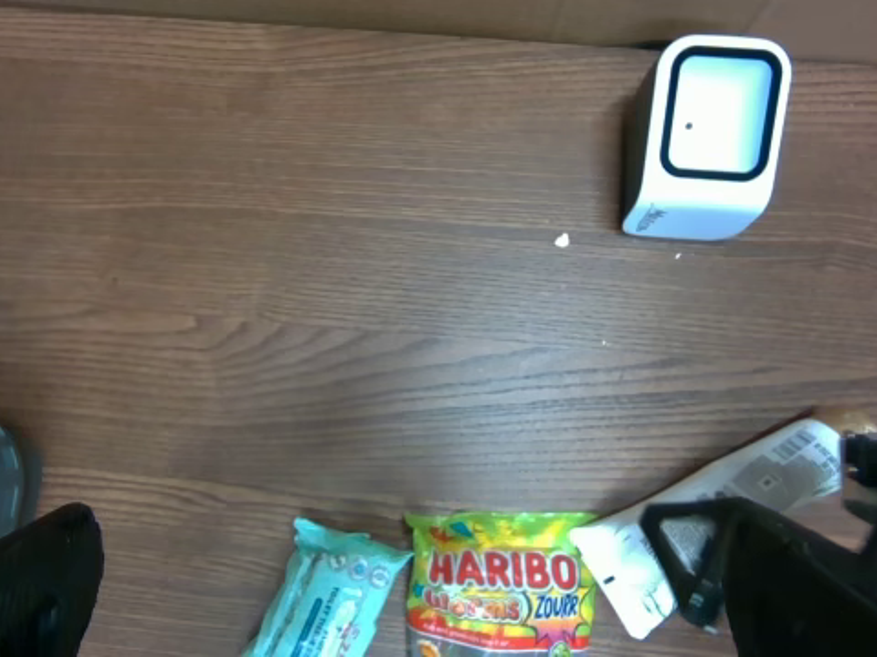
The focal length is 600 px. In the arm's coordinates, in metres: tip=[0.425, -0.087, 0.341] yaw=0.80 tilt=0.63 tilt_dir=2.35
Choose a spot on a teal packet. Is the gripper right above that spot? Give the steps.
Teal packet: at (318, 623)
Where the gripper would land: (396, 459)
Offset right in the picture ≈ -0.050 m
Offset up in the picture ≈ -0.106 m
Picture right, in the arm's axes = (cos(yaw), sin(yaw)) = (cos(0.80), sin(0.80)) = (0.697, 0.717)
Picture up, in the arm's axes = (-sin(yaw), cos(yaw)) = (-0.717, 0.697)
Move = offset right × picture right + offset up × picture up = -0.050 × (0.697, 0.717) + (-0.106) × (-0.717, 0.697) = (0.041, -0.110) m
Target = tip + move = (0.425, -0.087) + (0.041, -0.110) = (0.466, -0.197) m
Length of the move = √(0.041² + (-0.110)²) = 0.117 m
Lined up (within 0.02 m)? 0.117 ≥ 0.02, so no
